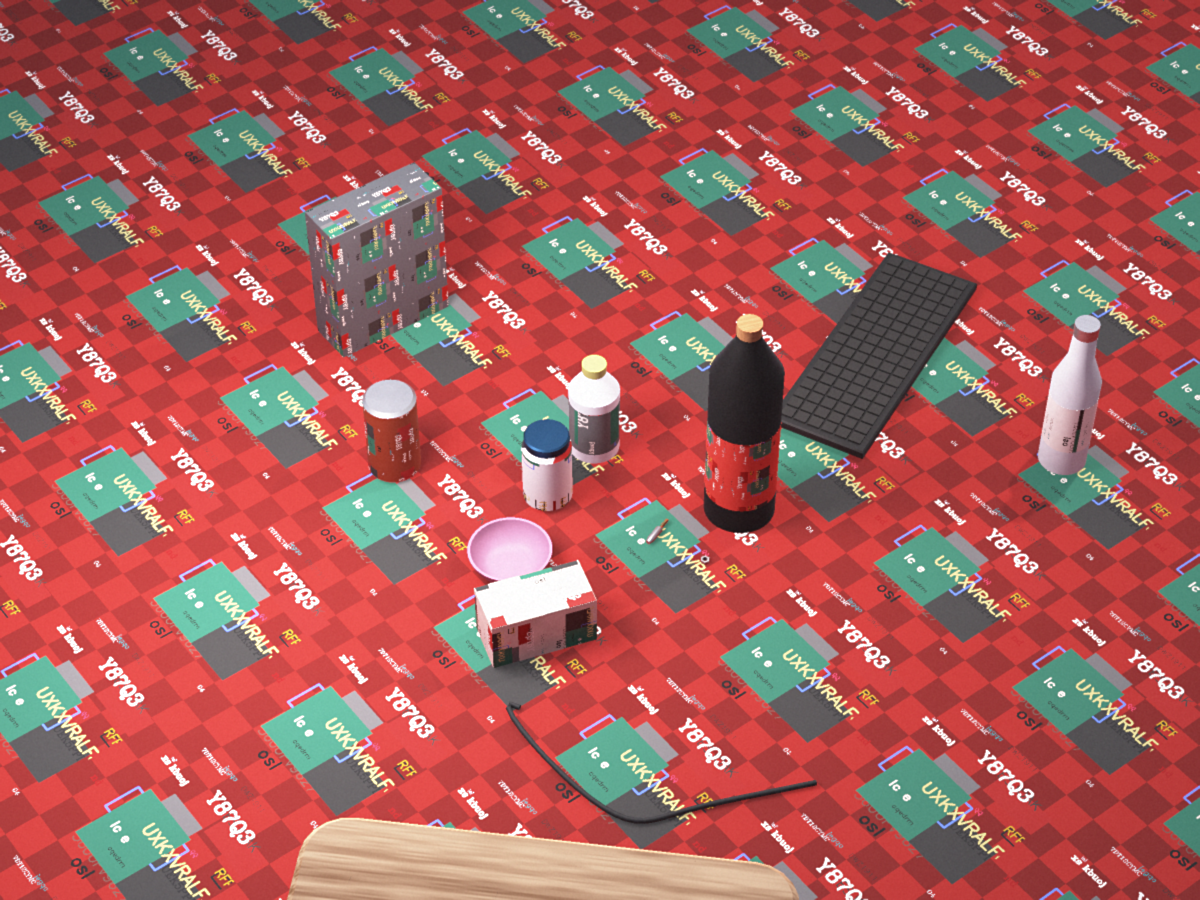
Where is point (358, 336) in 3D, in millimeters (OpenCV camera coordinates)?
(-314, -147, 3301)

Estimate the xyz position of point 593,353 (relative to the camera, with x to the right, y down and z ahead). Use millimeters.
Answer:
(-8, -126, 3315)

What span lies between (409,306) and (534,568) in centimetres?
46.3

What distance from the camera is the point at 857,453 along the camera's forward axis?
3.179 meters

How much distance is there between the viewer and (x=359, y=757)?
286.5 centimetres

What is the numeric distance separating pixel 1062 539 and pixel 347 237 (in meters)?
0.958

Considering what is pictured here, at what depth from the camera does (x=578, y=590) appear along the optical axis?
9.646ft

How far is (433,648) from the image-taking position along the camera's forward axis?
2974mm

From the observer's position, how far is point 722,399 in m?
2.946

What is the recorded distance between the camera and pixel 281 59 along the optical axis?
374.2cm

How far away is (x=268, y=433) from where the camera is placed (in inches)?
126.56

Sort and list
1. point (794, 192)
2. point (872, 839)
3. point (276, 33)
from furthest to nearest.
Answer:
point (276, 33) → point (794, 192) → point (872, 839)

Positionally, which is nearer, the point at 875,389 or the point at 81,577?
the point at 81,577

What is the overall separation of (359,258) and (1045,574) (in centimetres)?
93.9

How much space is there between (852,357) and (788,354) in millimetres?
85

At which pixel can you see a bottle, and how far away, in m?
(1072, 403), 3.075 m

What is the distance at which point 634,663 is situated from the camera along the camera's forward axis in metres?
2.958
